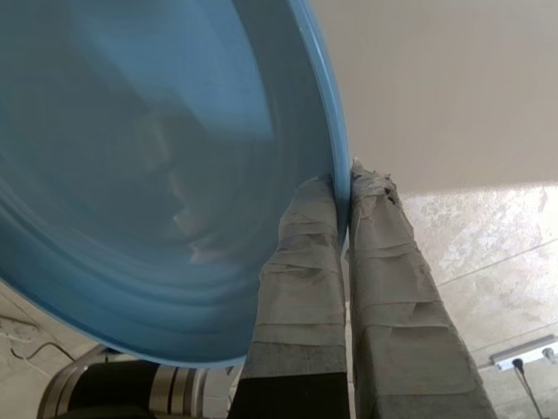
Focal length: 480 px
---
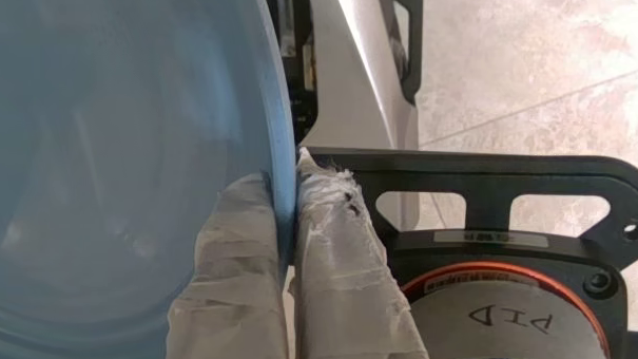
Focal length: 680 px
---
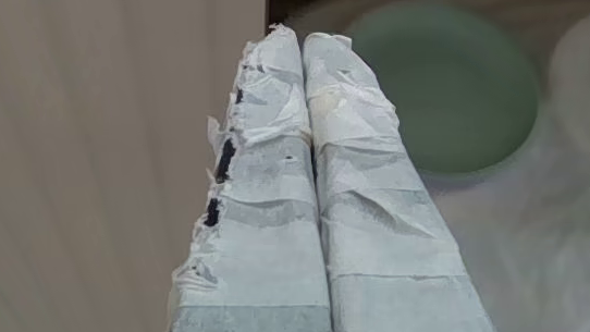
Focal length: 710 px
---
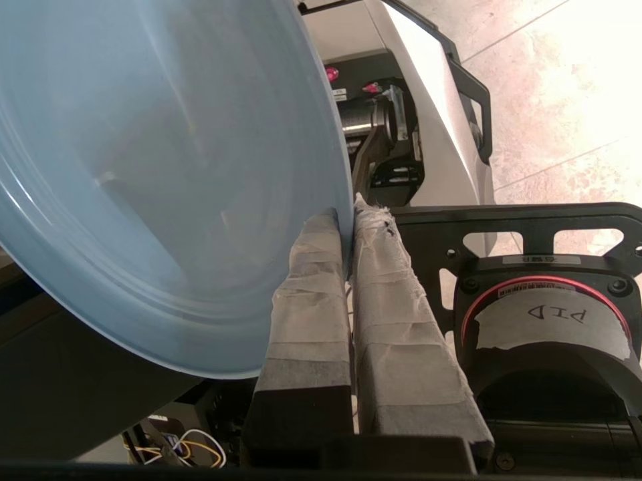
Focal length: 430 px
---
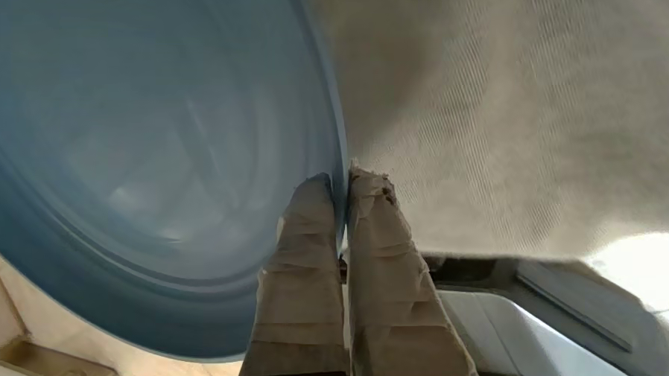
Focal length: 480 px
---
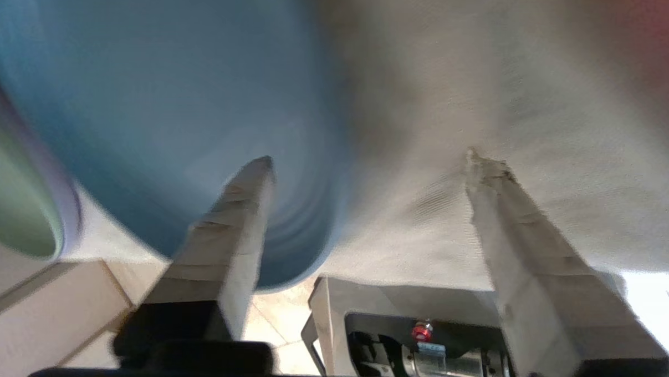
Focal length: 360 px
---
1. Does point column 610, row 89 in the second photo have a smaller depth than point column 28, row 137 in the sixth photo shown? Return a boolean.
False
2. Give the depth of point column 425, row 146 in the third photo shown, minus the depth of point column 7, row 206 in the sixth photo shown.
327mm.
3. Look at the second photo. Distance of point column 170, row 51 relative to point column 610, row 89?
1076mm.
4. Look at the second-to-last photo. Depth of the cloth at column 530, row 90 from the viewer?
121mm.
